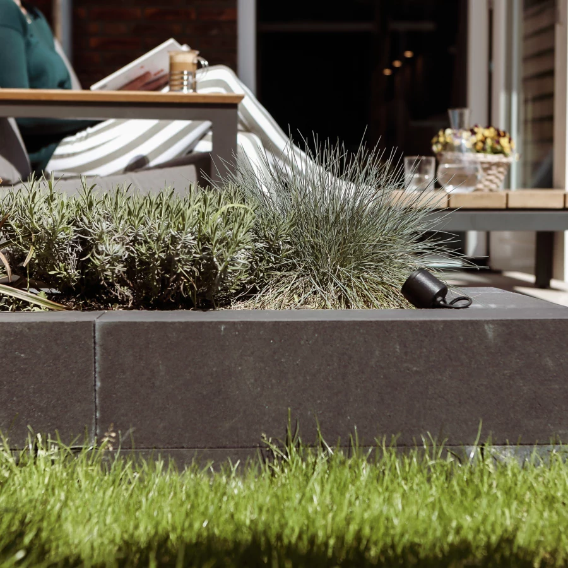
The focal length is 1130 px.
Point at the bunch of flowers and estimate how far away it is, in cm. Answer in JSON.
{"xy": [475, 141], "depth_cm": 344.4}
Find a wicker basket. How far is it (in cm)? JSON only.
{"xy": [488, 167], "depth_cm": 341.1}
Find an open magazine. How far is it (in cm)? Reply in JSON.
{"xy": [142, 68], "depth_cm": 295.2}
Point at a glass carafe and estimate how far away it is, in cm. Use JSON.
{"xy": [459, 156], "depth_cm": 330.8}
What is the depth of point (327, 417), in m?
2.039
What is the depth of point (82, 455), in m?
2.011
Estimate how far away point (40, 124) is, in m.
3.019
